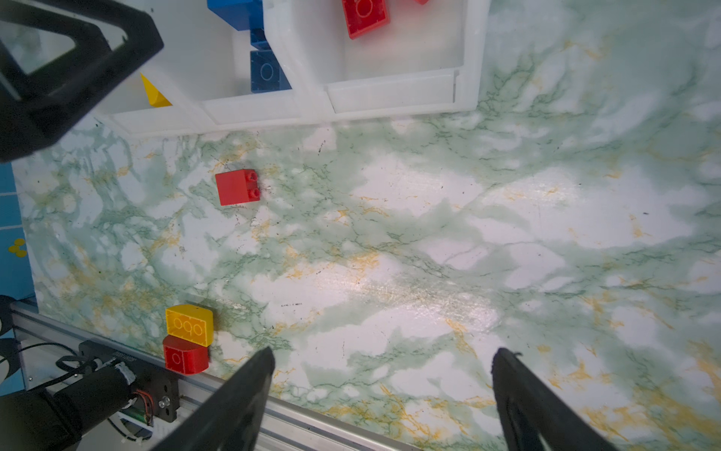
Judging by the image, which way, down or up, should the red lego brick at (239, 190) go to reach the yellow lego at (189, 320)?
down
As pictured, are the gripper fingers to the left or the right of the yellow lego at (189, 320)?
right
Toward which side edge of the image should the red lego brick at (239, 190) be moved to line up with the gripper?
right
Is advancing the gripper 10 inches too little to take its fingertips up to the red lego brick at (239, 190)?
No.
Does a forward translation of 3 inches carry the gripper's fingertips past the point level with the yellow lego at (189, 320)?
No.
